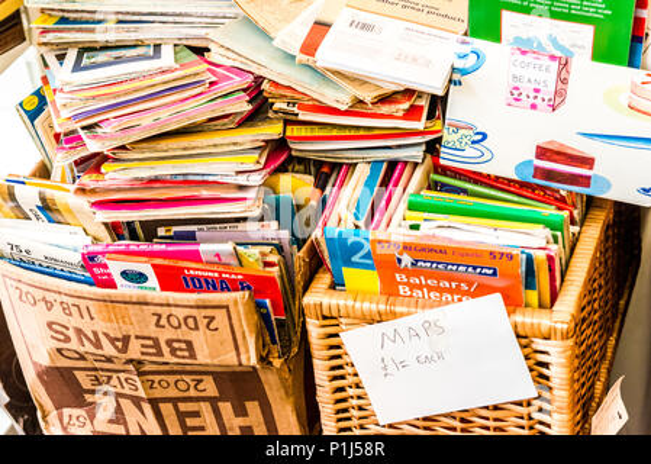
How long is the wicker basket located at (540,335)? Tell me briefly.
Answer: 0.38 m or so.
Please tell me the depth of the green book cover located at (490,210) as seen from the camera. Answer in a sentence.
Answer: It's roughly 1.35 m from the lens.
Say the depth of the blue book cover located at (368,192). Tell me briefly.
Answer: 1.42 m, roughly.
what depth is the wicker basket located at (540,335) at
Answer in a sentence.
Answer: It's roughly 1.28 m from the lens.
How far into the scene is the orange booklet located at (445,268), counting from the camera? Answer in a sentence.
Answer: The camera is 1.31 m from the orange booklet located at (445,268).
